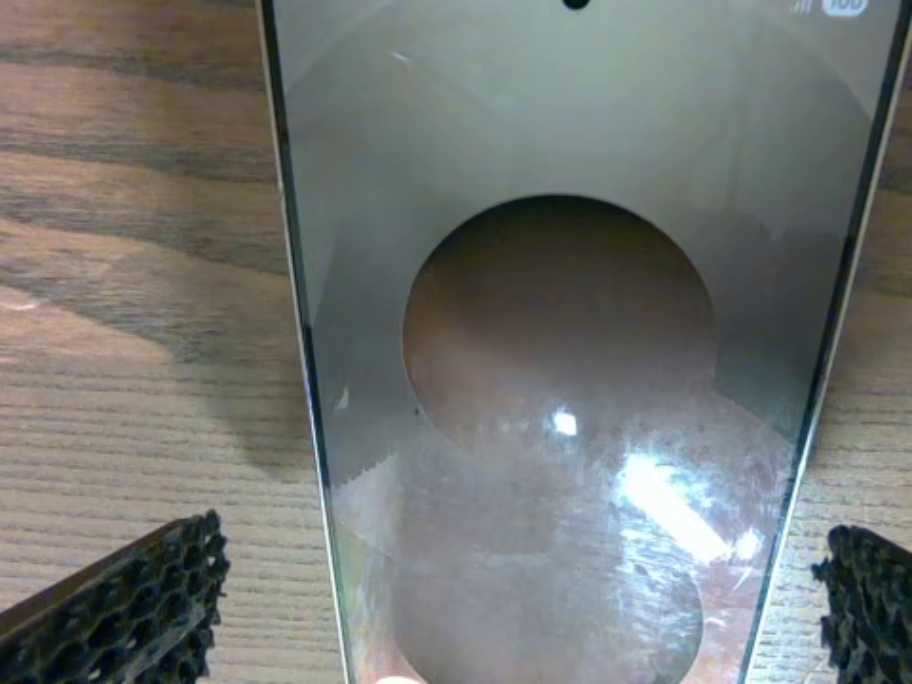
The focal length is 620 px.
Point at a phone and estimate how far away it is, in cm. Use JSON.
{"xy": [580, 168], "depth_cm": 8.5}
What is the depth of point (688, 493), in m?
0.10
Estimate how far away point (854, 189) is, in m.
0.09
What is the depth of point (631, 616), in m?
0.11
